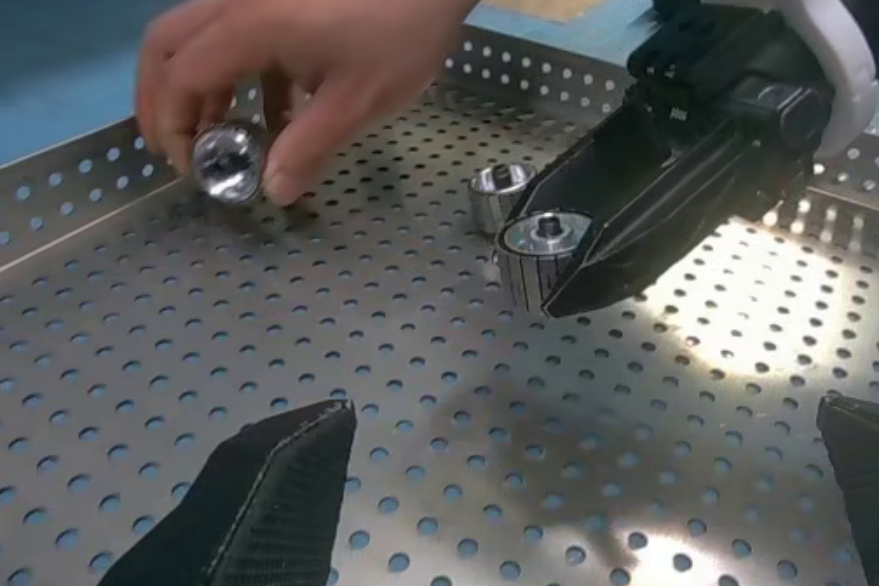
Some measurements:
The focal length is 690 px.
Operator: Could you tell me the width of the roller?
1: 31 mm
2: 50 mm
3: 19 mm
Robot: 1: 31 mm
Operator: please estimate depth for the roller
1: 569 mm
2: 305 mm
3: 1978 mm
4: 1061 mm
Robot: 2: 305 mm
